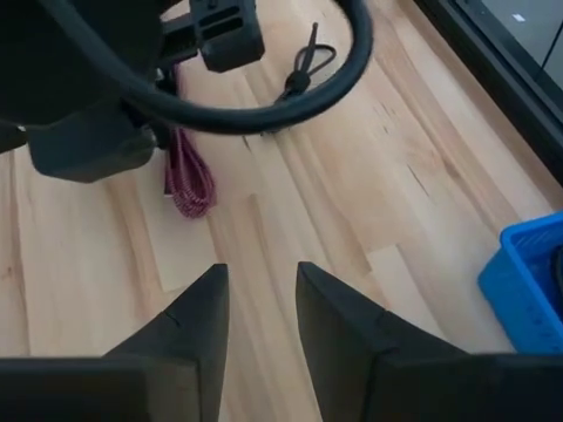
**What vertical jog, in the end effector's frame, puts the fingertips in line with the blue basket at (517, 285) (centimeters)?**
down by 5.1

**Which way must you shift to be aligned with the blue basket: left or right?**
right

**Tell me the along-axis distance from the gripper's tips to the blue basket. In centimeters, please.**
7.8

